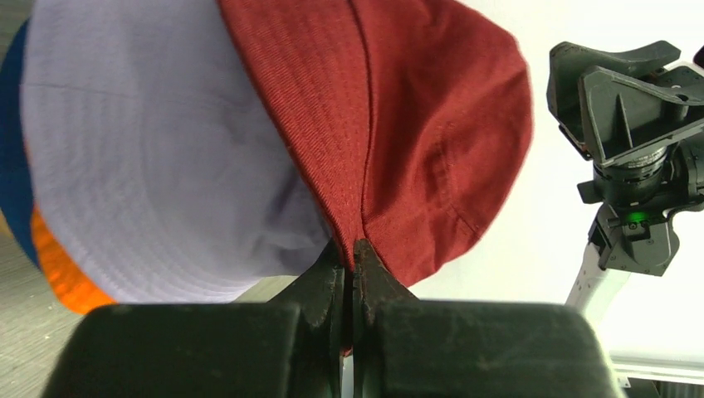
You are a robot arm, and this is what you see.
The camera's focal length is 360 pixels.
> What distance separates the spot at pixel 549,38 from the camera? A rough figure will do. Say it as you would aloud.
Sixty-six centimetres.
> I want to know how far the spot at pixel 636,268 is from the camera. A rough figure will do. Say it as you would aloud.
Thirty-nine centimetres.
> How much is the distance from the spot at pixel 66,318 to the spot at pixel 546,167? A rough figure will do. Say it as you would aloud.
Seventy-nine centimetres.
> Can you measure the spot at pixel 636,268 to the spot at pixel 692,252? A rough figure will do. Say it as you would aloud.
Forty-nine centimetres.
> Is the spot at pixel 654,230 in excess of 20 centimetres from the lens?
Yes.
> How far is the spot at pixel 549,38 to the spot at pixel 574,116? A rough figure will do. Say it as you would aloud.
Forty-five centimetres.
